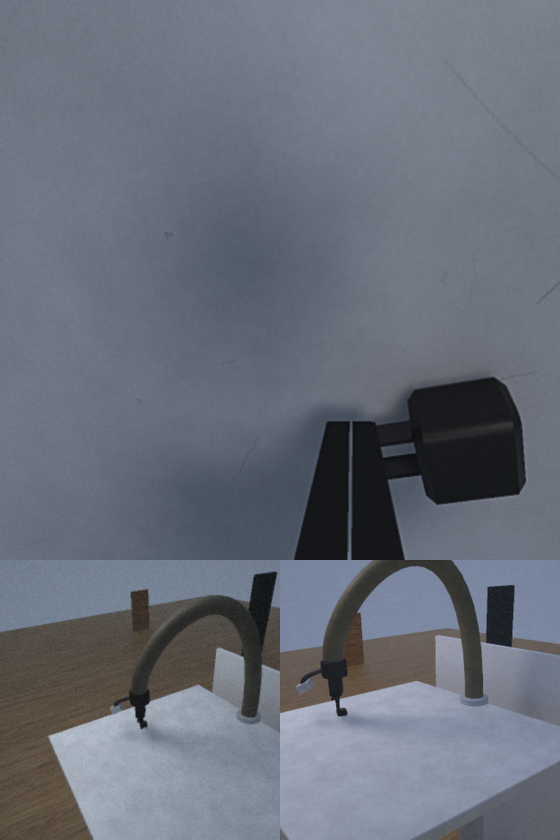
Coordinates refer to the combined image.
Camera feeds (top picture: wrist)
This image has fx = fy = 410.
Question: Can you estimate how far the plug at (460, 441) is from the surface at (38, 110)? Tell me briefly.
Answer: Estimated: 0.117m.

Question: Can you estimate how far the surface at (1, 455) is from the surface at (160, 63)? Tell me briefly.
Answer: Estimated: 0.134m.

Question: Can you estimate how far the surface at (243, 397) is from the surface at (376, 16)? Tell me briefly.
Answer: Estimated: 0.099m.

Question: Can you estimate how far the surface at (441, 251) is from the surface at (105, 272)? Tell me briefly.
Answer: Estimated: 0.082m.

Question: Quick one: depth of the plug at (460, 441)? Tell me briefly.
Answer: Roughly 0.091m from the viewpoint.

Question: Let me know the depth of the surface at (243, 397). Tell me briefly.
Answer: Maybe 0.121m.

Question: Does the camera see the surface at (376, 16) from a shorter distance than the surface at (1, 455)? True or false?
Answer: True

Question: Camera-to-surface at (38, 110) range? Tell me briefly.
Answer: About 0.095m.

